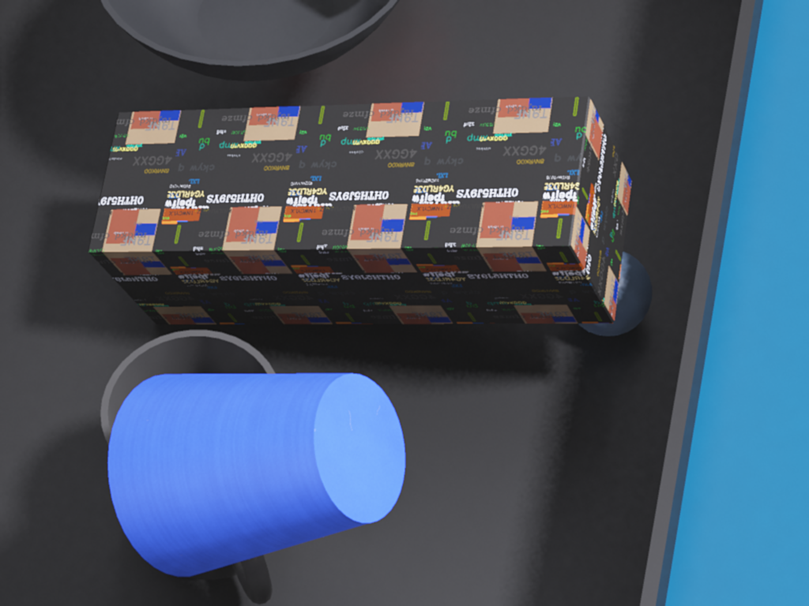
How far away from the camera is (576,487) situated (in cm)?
110.8

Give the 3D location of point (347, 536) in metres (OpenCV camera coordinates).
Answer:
(-0.025, 0.103, 1.100)

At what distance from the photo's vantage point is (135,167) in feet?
3.655

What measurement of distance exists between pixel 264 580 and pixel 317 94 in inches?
11.86

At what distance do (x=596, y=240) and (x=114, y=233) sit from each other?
8.39 inches

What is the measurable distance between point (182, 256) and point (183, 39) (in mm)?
131

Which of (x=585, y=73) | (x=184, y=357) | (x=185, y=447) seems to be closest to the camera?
(x=185, y=447)

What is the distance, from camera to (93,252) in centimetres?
110.1

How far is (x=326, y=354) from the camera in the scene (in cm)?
115.2

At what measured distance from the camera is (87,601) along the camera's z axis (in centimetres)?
108.8

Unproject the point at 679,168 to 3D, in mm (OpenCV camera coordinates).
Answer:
(132, -65, 1201)

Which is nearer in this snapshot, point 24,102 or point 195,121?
point 195,121

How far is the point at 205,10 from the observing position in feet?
3.887

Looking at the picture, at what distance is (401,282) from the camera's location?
1.083 metres

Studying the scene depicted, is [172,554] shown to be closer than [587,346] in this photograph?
Yes

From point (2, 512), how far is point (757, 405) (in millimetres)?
342

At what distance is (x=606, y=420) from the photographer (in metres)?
1.126

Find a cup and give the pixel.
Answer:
(250, 464)
